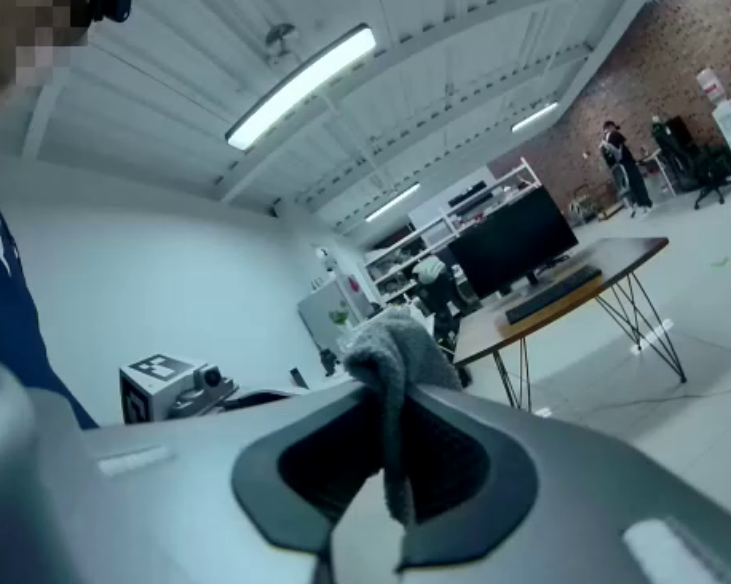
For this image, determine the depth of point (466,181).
3.503 meters
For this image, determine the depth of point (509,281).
1.140 meters
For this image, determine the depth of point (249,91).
1.399 meters
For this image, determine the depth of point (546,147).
3.223 meters
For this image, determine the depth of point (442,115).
2.766 meters
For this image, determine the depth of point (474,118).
3.142 meters
